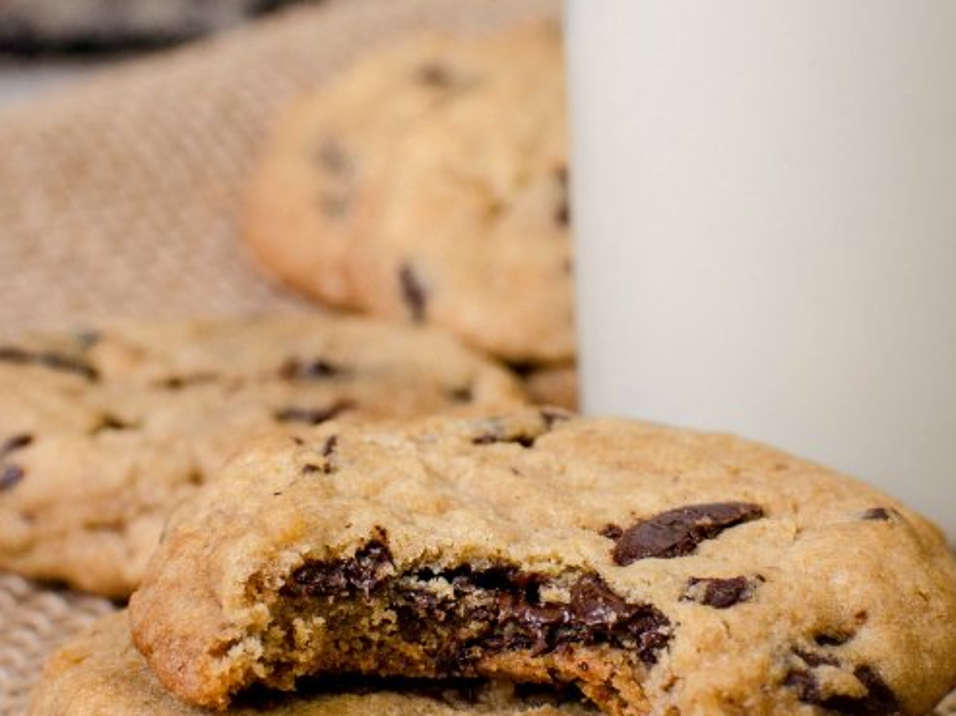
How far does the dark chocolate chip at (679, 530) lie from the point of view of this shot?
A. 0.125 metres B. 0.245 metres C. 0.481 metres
B
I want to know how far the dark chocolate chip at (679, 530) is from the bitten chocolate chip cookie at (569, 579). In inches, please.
0.5 inches.
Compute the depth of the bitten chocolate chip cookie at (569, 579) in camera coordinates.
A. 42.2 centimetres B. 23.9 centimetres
B
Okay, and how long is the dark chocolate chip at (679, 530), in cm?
1.5 centimetres.
